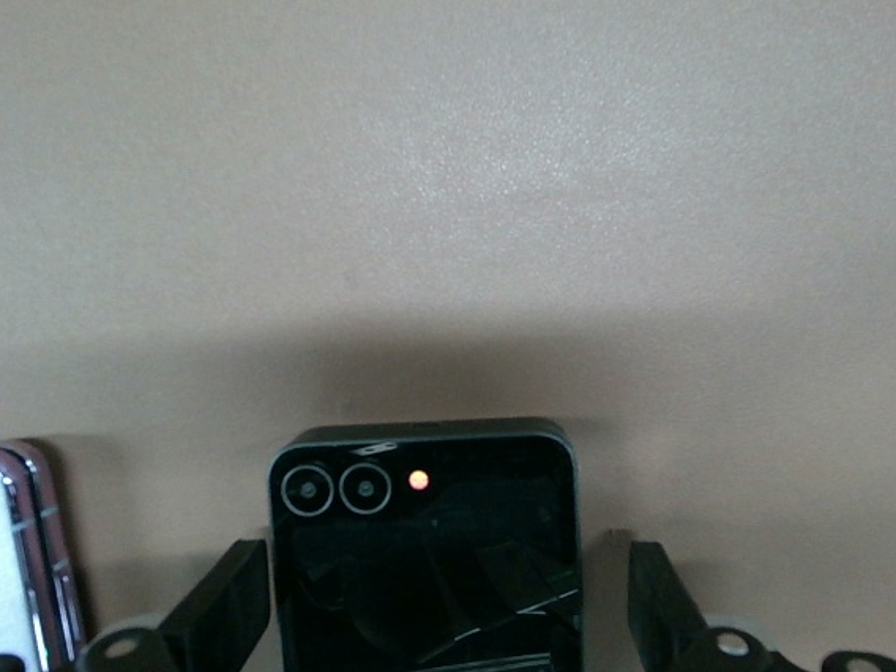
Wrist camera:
Prompt: Hauling the pale lilac-white phone @ (x=19, y=554) over to the small black phone @ (x=428, y=554), which side of the pale lilac-white phone @ (x=19, y=554) is the trailing side, right or left?
Response: left

Prompt: If the gripper slid straight sideways into the pale lilac-white phone @ (x=19, y=554), which side of the pale lilac-white phone @ (x=19, y=554), as the camera sees it, would not take the hit, right or left?
Response: left

